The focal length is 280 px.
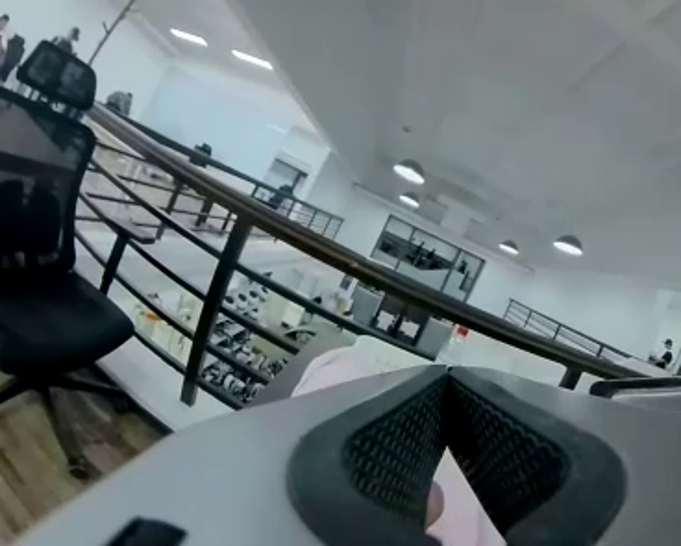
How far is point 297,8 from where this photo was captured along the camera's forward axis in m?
2.08

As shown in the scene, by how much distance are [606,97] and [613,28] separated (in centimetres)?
91.2

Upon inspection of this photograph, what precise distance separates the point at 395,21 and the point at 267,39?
1651mm

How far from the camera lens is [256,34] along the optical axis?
7.043ft

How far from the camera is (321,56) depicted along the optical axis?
2854 mm

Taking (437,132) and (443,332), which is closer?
(437,132)

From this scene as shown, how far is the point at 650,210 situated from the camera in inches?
98.89

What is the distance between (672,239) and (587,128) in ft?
8.03

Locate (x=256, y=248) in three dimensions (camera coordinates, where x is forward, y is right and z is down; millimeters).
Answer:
(4632, -1333, -357)

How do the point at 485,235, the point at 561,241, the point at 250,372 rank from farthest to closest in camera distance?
the point at 485,235 → the point at 561,241 → the point at 250,372

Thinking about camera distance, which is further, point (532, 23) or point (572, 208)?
point (572, 208)

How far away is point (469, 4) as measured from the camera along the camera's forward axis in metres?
1.86

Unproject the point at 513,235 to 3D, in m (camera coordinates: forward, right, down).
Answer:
(6.324, 4.460, -0.898)

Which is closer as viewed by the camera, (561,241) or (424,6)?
(424,6)

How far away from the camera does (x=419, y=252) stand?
22.928ft

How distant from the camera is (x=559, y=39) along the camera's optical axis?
1.56 m

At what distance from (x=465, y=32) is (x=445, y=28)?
0.26 m

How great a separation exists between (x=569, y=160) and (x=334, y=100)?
3738 mm

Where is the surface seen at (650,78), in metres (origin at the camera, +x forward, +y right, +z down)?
(1.131, 2.746, -1.816)

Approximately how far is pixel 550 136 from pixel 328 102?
3.32m

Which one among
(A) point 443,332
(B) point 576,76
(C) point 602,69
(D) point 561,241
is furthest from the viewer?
(A) point 443,332

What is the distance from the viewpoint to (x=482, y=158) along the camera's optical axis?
14.374ft

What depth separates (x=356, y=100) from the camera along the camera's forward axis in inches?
165.49
